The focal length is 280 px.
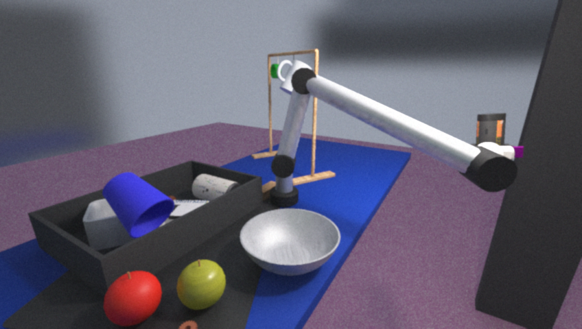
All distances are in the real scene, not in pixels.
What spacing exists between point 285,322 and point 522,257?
4.724ft

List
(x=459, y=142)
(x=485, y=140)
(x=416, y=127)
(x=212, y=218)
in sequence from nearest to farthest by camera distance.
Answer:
(x=459, y=142) → (x=416, y=127) → (x=212, y=218) → (x=485, y=140)

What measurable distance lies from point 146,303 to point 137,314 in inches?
0.59

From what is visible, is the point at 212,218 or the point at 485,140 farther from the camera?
the point at 485,140

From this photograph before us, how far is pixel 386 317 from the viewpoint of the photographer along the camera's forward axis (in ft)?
4.711

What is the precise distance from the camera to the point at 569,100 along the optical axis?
1071mm

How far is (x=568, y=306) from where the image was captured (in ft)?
4.937

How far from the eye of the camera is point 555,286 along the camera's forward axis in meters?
1.262

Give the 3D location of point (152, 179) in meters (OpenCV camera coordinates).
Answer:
(-0.358, 0.040, 0.719)

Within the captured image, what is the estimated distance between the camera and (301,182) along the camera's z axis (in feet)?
2.787

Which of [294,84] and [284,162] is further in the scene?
[284,162]

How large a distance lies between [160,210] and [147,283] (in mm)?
199

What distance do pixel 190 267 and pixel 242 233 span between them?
115 mm

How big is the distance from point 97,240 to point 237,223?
0.265 metres

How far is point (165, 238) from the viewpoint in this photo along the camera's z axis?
48.1 centimetres

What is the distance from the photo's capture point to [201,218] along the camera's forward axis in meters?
0.546

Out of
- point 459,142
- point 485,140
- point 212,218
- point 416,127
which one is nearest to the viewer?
point 459,142

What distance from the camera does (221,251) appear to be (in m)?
0.534

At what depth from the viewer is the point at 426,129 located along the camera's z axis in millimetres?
476

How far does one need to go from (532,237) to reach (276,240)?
1.338m

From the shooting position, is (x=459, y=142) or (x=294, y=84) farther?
(x=294, y=84)

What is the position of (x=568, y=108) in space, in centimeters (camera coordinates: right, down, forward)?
(108.1, -21.8, 107.9)

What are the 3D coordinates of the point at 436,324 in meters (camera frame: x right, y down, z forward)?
(0.734, 0.806, 1.395)
